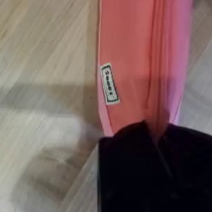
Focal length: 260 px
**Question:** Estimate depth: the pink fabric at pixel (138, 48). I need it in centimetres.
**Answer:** 19

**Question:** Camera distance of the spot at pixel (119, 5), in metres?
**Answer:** 0.21

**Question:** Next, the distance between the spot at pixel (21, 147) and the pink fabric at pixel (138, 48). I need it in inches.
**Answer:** 6

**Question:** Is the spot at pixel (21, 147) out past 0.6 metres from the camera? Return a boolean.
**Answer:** false

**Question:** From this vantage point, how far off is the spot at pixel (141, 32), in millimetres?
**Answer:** 189

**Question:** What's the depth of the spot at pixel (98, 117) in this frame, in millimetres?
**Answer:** 271

